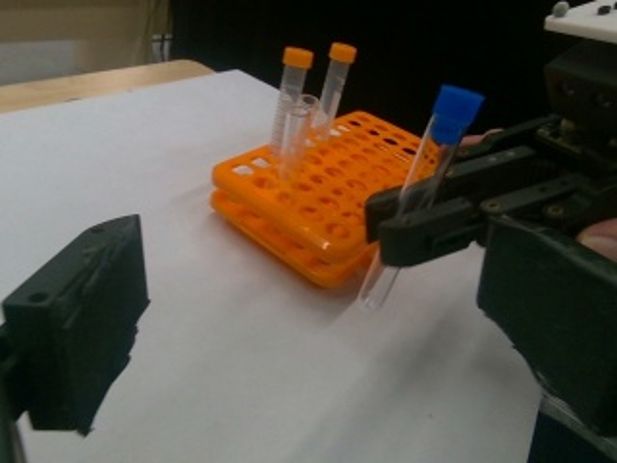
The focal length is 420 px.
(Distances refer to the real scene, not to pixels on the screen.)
Pixel (83, 153) lies at a distance from pixel (12, 91) of about 187 millimeters.
A string stretched from pixel (573, 215) to pixel (270, 444) would measure 174 millimeters.
The distance from the camera to pixel (417, 211) is 185 millimeters.
Compared with pixel (573, 342), pixel (12, 91) is farther from the lens by 368 millimeters.
